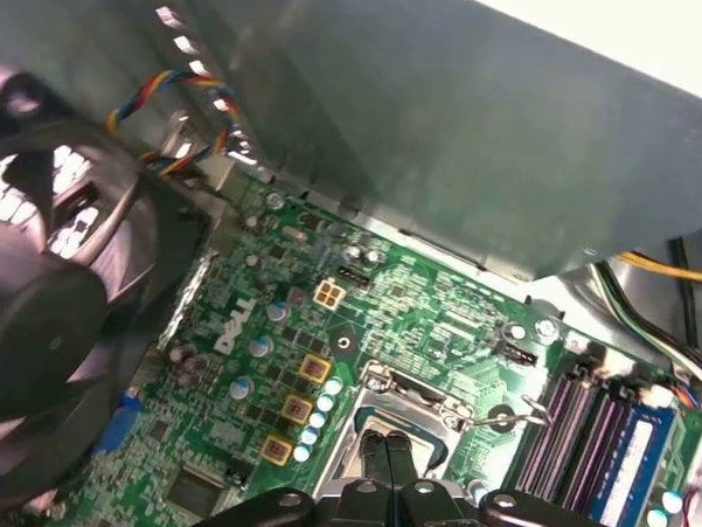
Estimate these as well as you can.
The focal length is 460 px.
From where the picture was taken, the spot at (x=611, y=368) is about 18.0cm away.
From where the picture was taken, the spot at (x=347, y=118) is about 13.2cm away.
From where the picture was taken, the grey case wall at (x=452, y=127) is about 11.0cm away.
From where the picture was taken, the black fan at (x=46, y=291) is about 10.0cm away.
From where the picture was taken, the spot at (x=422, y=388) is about 19.6cm away.
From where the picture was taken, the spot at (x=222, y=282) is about 20.8cm away.
